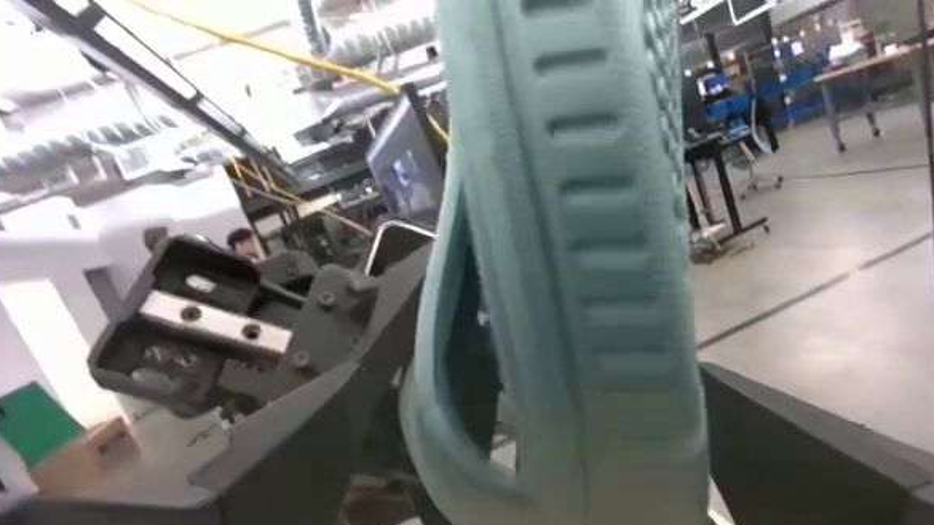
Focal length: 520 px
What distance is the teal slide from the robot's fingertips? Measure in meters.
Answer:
The fingertips are 0.053 metres from the teal slide.
